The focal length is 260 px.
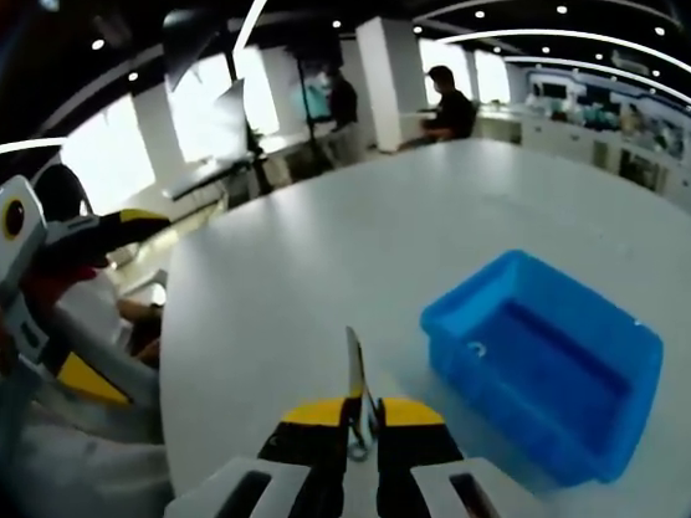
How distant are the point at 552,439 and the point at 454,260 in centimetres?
23.3

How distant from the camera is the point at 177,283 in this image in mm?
388

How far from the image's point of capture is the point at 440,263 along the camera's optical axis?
294 mm

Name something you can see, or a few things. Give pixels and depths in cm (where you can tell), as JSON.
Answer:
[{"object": "tweezers", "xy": [352, 373]}, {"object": "container", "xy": [546, 368], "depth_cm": 14.9}]

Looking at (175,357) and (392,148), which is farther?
(392,148)

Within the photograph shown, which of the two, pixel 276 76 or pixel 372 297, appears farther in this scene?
pixel 276 76

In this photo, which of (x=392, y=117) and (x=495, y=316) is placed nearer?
(x=495, y=316)

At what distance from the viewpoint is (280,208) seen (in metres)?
0.57

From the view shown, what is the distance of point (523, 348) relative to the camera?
17.2cm

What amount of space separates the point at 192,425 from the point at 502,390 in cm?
24.2

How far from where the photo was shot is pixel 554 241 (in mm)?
279

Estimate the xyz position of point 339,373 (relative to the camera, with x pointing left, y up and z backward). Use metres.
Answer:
(0.005, -0.093, -0.200)

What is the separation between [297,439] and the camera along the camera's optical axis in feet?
0.21

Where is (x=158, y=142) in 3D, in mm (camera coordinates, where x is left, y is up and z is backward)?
(2879, 1794, -2988)

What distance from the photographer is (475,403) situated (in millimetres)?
145

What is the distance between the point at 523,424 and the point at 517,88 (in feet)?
21.47

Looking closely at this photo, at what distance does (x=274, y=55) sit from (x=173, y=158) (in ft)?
7.42

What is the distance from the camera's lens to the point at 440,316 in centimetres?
17.3
